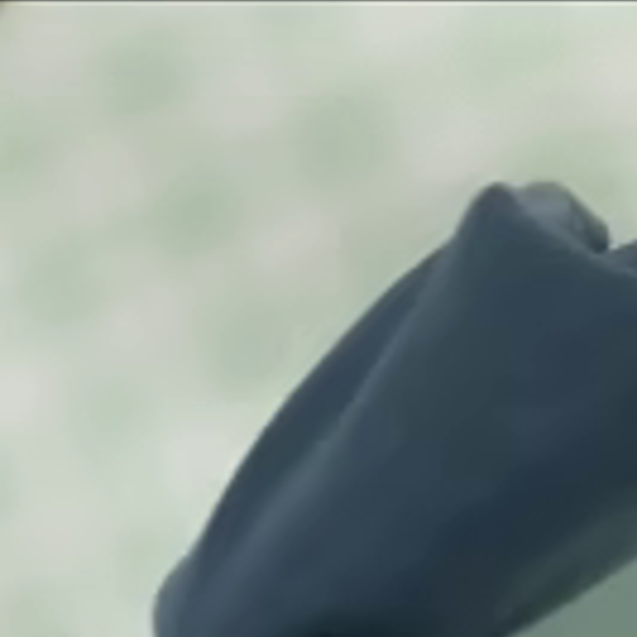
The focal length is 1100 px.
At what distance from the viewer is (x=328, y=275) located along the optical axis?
1.745ft

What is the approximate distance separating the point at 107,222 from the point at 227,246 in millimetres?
67

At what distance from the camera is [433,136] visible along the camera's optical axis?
521 millimetres

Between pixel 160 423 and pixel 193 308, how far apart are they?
61 millimetres

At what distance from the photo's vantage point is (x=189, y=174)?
552mm

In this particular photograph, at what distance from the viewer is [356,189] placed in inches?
20.84

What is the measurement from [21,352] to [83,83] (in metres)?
0.142

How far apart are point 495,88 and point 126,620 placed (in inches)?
12.25

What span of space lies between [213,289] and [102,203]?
7.6cm

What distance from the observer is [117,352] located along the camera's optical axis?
1.828 feet

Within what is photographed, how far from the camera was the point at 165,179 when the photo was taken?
1.822 ft

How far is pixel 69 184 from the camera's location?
571 millimetres

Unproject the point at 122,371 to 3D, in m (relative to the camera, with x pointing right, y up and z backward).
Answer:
(-0.100, -0.026, -0.556)

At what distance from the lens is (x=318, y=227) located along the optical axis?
53.4cm

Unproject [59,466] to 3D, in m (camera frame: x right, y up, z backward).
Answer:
(-0.135, -0.077, -0.562)

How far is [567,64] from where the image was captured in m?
0.508

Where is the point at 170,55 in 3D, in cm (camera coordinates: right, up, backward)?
(-7.4, 13.0, -56.1)

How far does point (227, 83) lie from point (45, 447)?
0.206 metres
